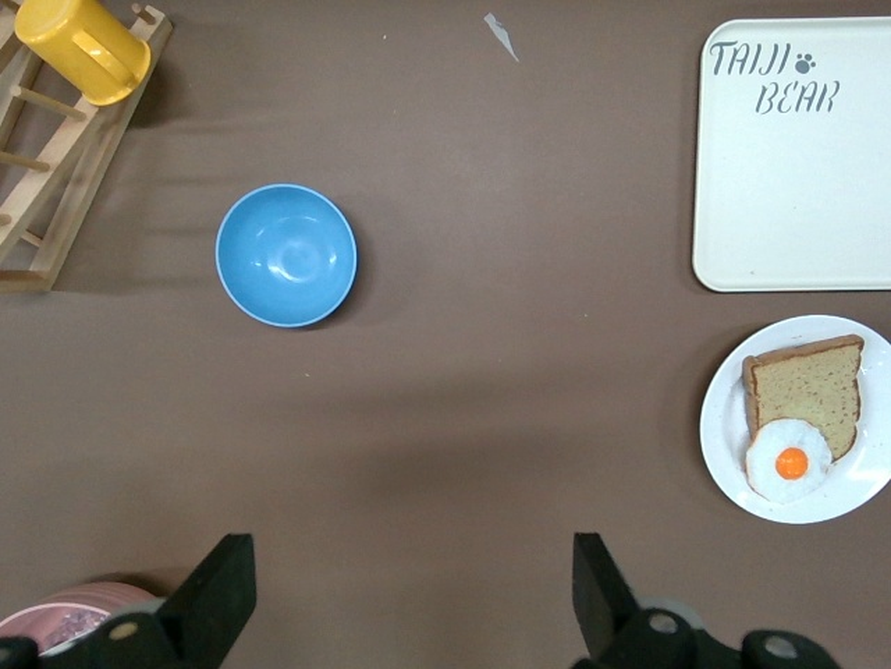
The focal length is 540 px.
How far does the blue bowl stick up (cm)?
4.8 centimetres.
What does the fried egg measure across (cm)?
8.1 centimetres.
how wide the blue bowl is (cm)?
13.3 centimetres.
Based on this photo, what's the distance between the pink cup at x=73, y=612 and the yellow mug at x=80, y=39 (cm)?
56.6 centimetres.
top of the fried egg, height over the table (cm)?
4.3 centimetres.
